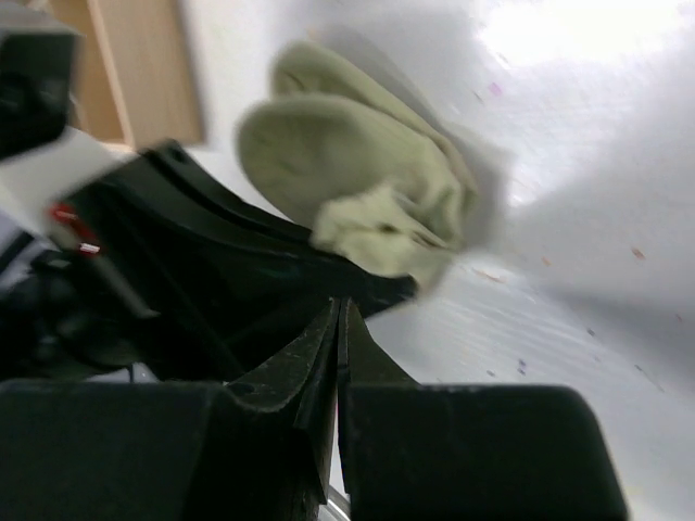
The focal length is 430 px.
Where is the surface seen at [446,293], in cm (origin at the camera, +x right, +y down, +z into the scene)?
(3.9, 1.5, 18.2)

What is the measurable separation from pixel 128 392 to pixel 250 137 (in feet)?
0.570

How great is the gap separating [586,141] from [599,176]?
1.1 centimetres

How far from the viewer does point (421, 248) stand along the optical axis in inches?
5.82

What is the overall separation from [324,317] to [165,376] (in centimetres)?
7.7

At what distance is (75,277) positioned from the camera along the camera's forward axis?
0.477 feet

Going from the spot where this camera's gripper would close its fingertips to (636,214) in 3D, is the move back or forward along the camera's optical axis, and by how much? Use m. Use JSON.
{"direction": "back", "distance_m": 0.029}

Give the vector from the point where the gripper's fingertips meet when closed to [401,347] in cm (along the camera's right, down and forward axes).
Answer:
(2.8, 2.7, 6.7)

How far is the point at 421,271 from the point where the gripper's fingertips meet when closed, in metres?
0.036

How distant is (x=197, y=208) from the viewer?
0.162m

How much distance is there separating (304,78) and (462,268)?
0.105 meters

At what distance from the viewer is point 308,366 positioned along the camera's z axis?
0.088 m

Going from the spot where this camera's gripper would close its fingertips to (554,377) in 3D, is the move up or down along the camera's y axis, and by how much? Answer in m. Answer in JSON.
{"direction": "down", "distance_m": 0.025}

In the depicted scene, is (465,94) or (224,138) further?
(224,138)

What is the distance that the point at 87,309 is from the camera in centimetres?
15.9

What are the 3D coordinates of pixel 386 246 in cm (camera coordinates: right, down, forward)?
(1.1, -0.4, 15.6)

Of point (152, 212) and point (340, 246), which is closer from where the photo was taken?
point (152, 212)

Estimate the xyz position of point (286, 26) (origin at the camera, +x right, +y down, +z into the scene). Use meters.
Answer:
(-0.034, -0.112, 0.204)

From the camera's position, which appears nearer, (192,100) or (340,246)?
(340,246)

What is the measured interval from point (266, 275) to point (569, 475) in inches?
5.77

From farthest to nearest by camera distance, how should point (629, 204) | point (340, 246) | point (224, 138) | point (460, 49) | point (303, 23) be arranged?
point (224, 138)
point (303, 23)
point (340, 246)
point (460, 49)
point (629, 204)

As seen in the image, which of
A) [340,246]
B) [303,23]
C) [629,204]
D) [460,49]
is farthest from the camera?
[303,23]

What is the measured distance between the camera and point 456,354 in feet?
0.620

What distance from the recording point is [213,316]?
16.0 cm

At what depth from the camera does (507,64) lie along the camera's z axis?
0.133m

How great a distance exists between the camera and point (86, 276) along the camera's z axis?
14.5 cm

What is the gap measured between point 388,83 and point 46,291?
0.158 meters
